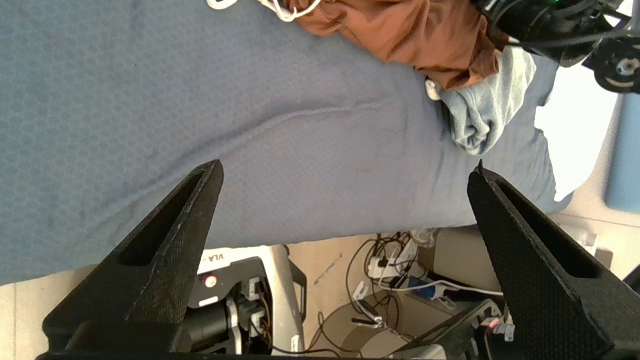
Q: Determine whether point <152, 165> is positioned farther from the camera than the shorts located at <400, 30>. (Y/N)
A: N
